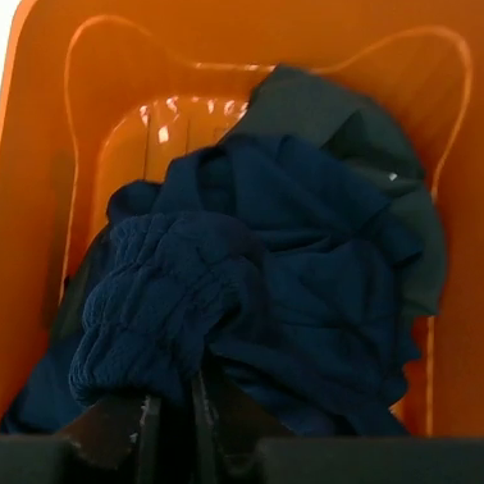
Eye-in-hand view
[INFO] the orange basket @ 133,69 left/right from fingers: 1.3 in left
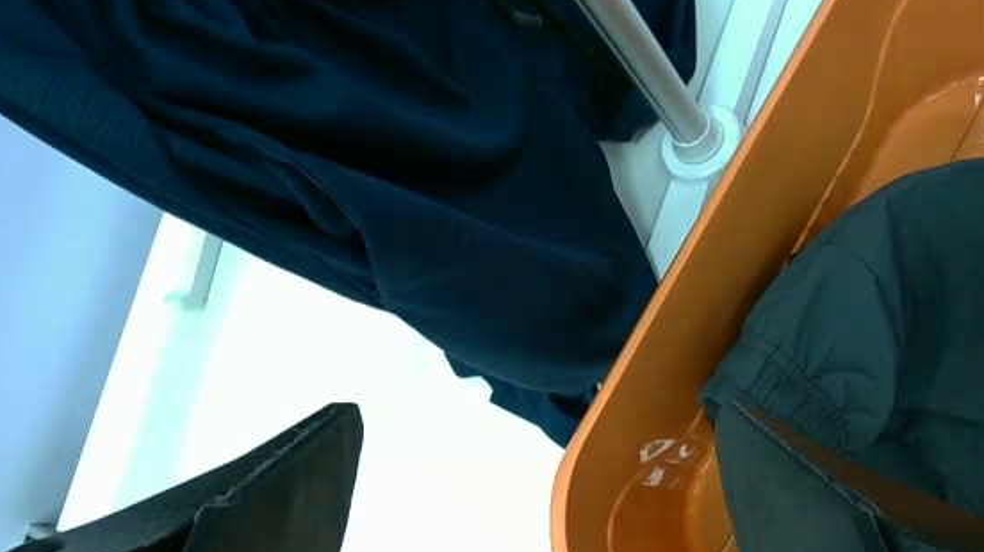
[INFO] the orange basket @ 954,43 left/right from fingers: 8.9 in right
